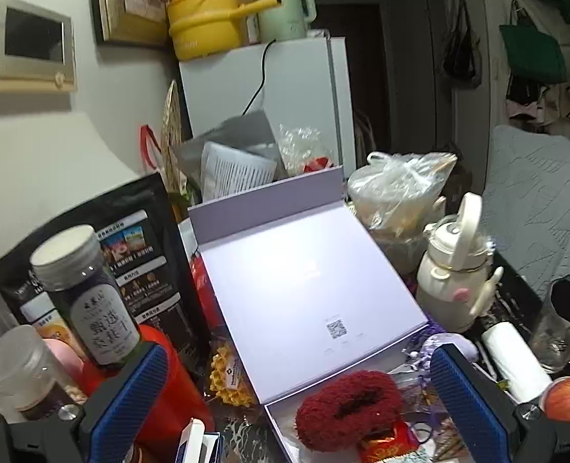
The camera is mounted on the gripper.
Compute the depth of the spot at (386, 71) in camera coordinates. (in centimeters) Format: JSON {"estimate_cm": 331}
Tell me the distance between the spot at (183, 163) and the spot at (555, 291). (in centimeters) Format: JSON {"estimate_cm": 64}
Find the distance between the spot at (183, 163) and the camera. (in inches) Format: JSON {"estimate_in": 23}
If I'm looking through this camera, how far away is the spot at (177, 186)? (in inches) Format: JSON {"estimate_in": 23}
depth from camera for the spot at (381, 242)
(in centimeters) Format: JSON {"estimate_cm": 48}
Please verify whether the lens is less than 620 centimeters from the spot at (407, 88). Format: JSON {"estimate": true}
